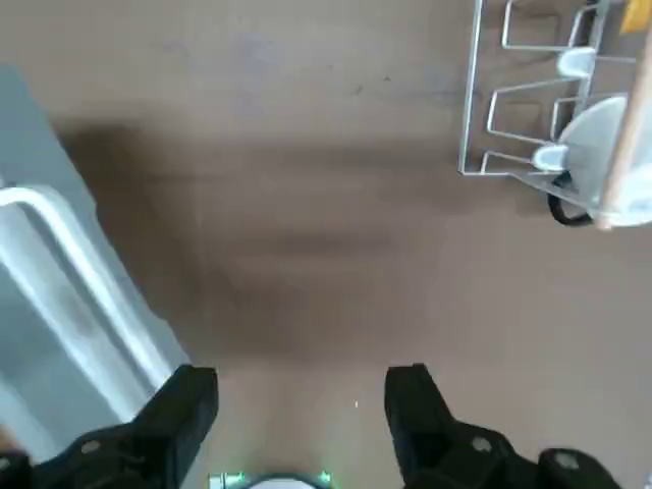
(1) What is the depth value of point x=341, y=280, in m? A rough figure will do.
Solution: ~0.52 meters.
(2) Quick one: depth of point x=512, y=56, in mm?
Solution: ~421 millimeters.
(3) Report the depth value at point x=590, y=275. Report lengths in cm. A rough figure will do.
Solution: ~53 centimeters.
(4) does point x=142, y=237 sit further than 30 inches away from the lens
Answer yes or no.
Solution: No.
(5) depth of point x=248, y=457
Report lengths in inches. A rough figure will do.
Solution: ~25 inches.
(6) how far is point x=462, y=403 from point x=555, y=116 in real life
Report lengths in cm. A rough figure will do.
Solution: ~43 centimeters.
